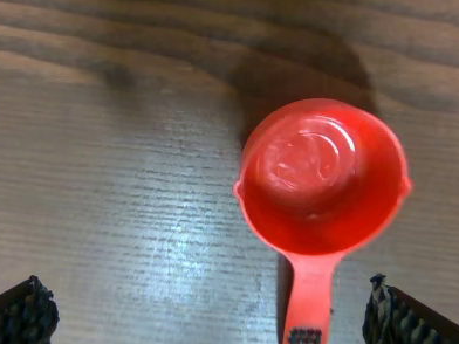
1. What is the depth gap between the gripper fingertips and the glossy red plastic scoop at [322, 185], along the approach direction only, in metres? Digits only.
0.083
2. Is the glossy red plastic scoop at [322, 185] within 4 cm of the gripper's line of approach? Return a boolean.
false
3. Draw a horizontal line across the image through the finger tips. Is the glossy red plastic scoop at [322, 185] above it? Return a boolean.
true
